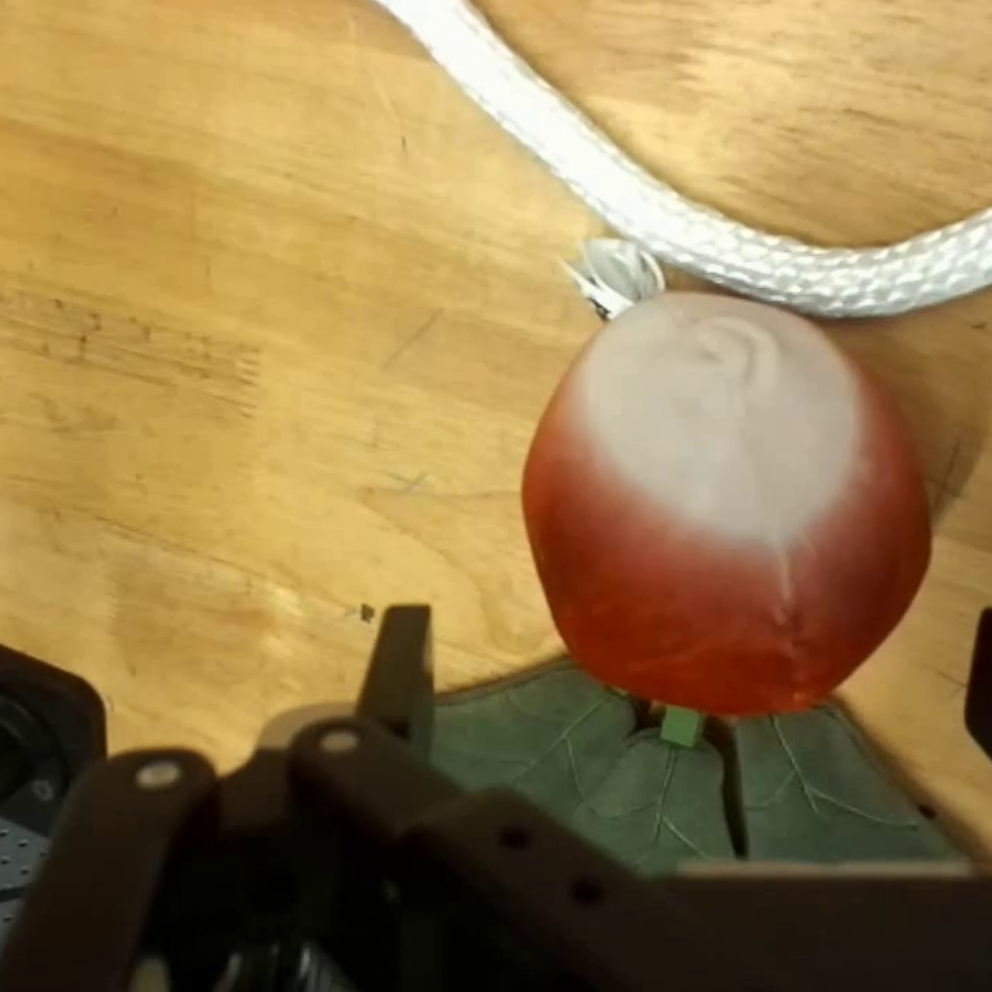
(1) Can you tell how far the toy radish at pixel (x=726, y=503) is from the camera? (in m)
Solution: Approx. 0.174 m
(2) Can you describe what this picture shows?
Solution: A red and whitish toy radish with green leaves lies on a wooden surface next to a white braided rope, with dark gripper parts in the foreground.
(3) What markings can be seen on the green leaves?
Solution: The leaves have thin, pale, branching lines like veins.
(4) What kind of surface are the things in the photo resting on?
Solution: They are resting on a light brown wooden surface with visible grain.
